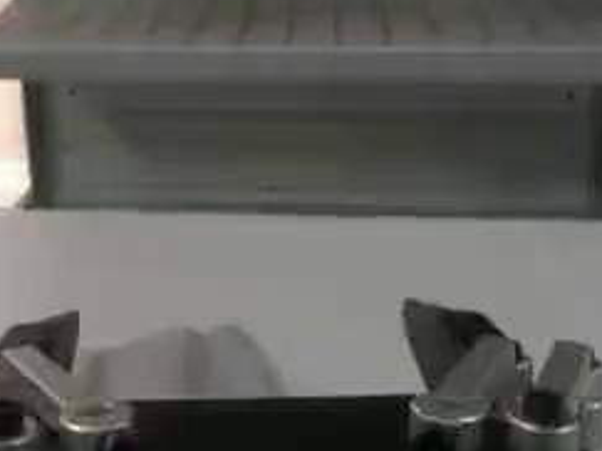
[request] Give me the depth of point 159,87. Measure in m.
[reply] I'd estimate 1.30 m.
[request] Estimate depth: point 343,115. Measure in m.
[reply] Depth: 1.30 m.
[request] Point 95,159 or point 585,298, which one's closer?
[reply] It's point 585,298.
